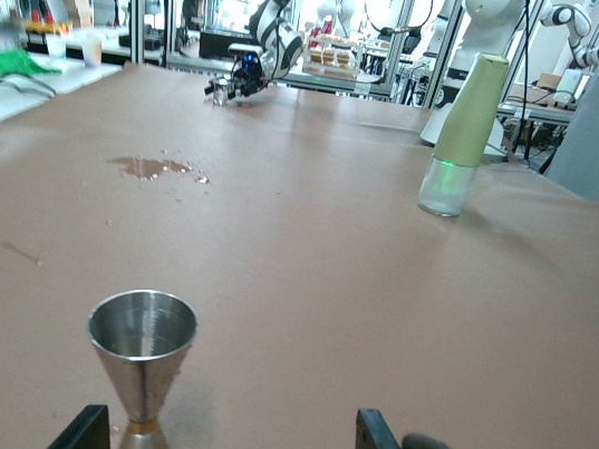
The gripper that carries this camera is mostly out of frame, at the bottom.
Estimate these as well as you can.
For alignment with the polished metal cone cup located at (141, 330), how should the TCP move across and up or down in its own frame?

left 4.8 cm, up 2.7 cm

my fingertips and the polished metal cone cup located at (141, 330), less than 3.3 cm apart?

no

